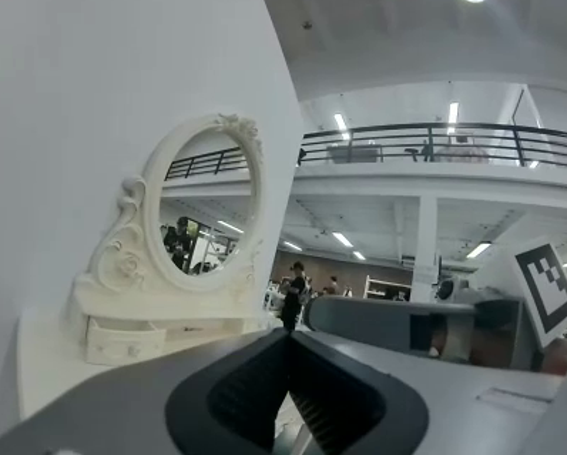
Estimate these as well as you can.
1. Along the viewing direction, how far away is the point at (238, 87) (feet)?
Roughly 2.8 feet from the viewpoint.
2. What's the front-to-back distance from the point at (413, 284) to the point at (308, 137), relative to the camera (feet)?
by 6.1 feet
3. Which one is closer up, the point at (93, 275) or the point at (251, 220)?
Going with the point at (93, 275).
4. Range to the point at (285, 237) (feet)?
It's about 19.2 feet away.
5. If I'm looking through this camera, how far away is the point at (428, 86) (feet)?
Estimated at 12.1 feet.
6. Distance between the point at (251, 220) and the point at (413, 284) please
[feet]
Roughly 7.2 feet in a straight line.
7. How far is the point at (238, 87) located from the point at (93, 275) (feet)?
~2.9 feet
